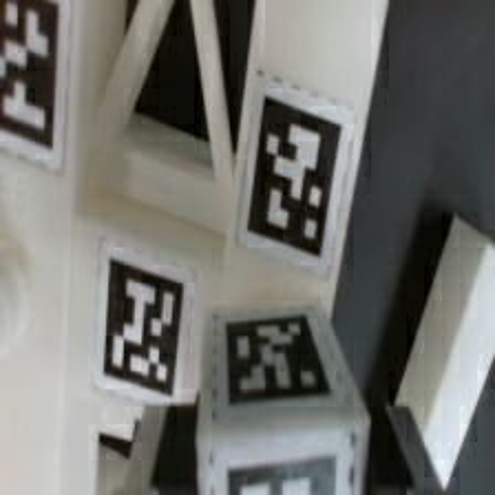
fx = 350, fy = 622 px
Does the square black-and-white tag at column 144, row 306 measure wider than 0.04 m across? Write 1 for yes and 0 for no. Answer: 0
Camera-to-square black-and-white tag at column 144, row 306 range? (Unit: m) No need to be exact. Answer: I'd say 0.09 m.
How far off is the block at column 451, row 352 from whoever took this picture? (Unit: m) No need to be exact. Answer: The block at column 451, row 352 sits about 0.18 m away.
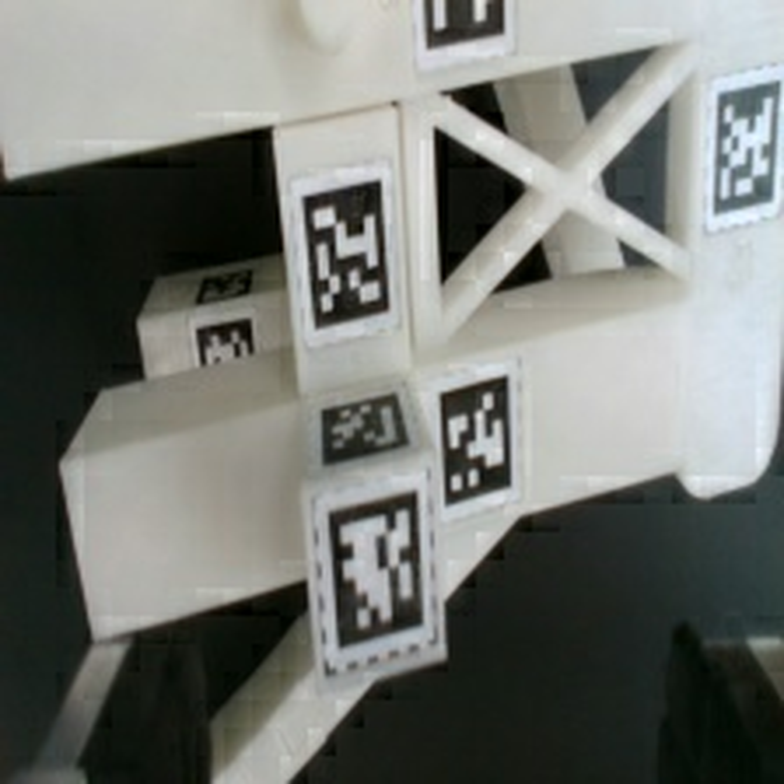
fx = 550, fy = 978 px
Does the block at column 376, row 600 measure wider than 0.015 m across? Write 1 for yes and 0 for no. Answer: 1
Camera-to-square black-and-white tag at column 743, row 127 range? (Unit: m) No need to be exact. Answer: I'd say 0.16 m.
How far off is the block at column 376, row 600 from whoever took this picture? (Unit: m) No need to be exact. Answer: The block at column 376, row 600 sits about 0.12 m away.
